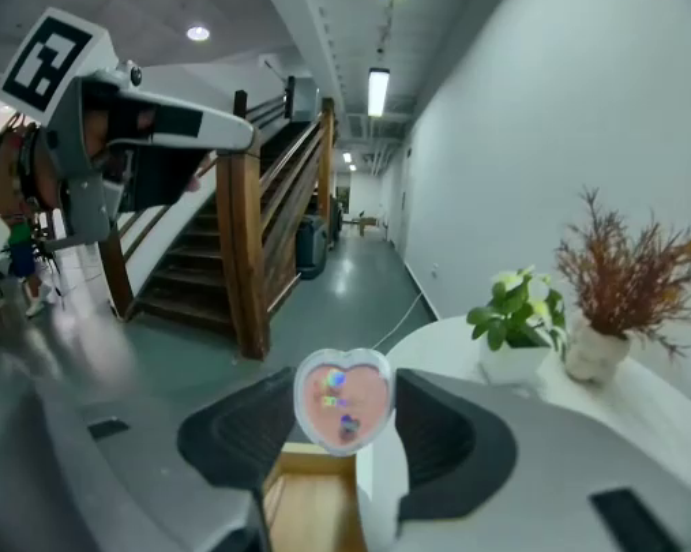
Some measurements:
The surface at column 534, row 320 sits 0.17m from the camera.
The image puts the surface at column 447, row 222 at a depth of 1.48m.
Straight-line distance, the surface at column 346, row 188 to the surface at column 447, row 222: 3.50m.
